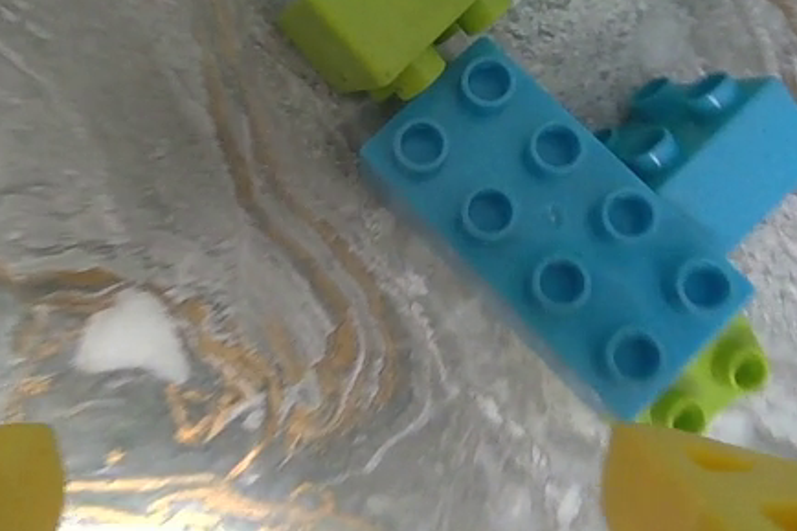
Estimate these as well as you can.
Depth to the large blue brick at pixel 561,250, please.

12.1 centimetres from the camera.

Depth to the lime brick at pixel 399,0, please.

11.2 centimetres from the camera.

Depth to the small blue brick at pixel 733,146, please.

12.6 centimetres from the camera.

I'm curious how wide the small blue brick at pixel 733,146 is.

My estimate is 3.4 centimetres.

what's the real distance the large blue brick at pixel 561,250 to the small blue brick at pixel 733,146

Around 3.7 centimetres.

